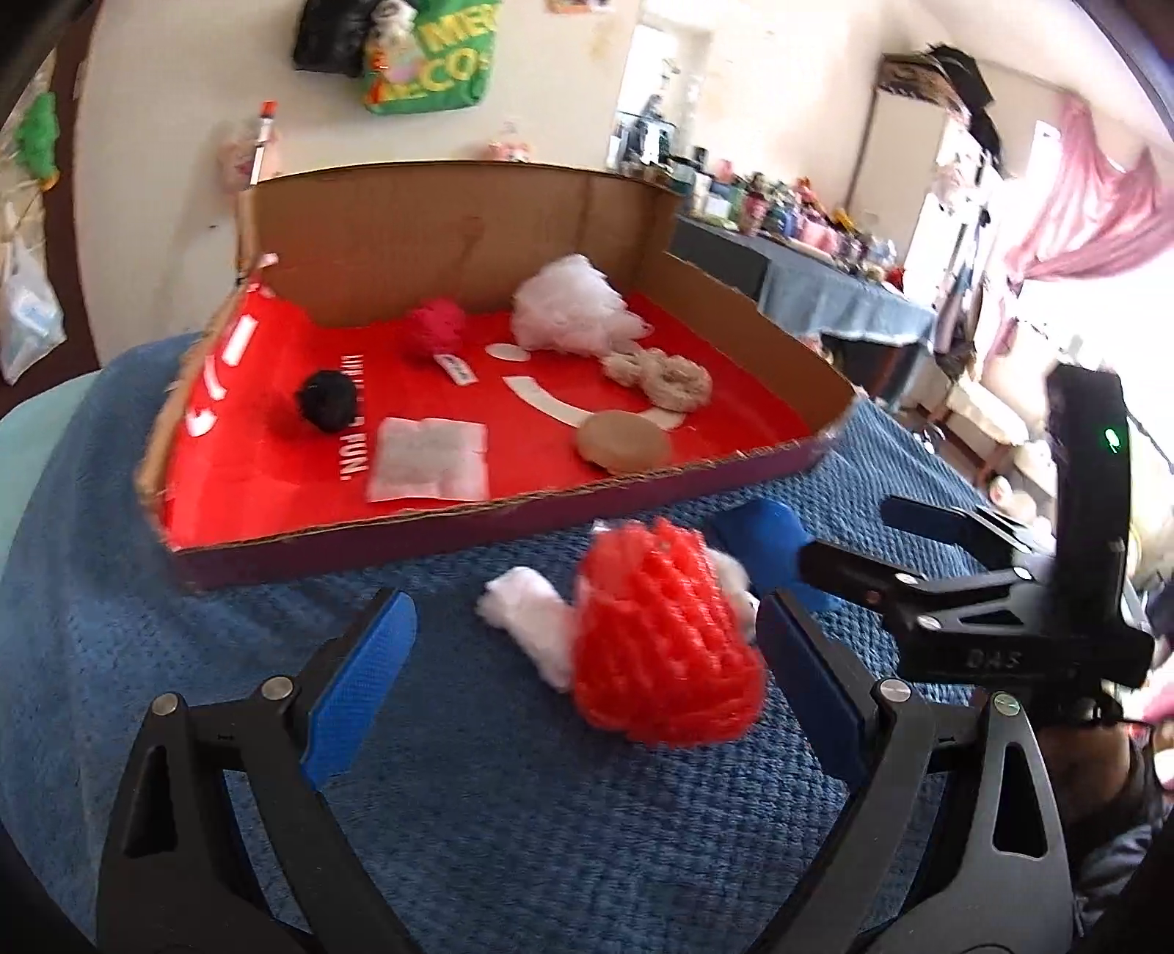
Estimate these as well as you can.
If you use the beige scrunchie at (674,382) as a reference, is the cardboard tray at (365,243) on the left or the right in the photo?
left
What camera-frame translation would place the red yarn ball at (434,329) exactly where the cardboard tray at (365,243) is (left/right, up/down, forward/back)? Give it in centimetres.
left: 7.0 cm / up: 8.3 cm / forward: 0.7 cm
